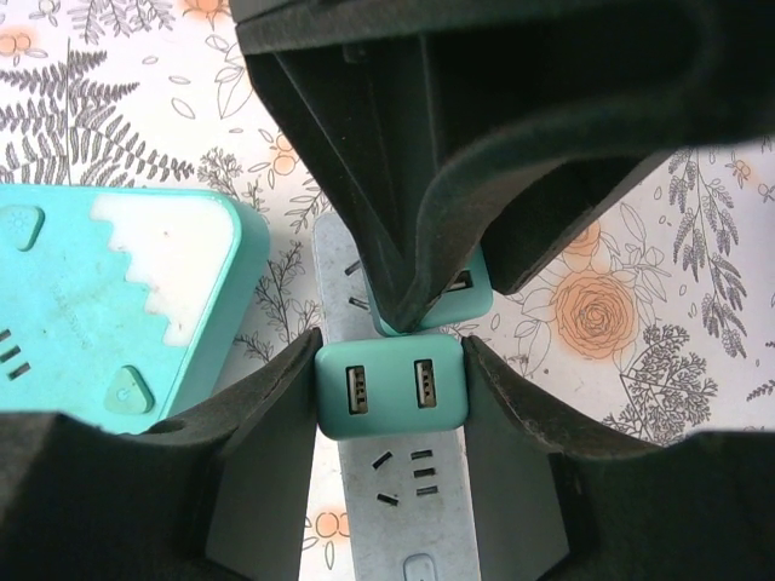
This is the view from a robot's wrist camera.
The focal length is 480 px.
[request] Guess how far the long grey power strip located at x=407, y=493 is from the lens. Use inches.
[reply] I'd estimate 6.1 in.
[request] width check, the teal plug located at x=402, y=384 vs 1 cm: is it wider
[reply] Yes.
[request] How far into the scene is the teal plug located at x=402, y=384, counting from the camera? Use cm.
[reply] The camera is 12.4 cm from the teal plug located at x=402, y=384.
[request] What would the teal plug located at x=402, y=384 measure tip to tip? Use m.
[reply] It's about 0.039 m long.
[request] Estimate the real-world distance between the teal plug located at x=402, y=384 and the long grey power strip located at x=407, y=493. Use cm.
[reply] It's about 5.2 cm.
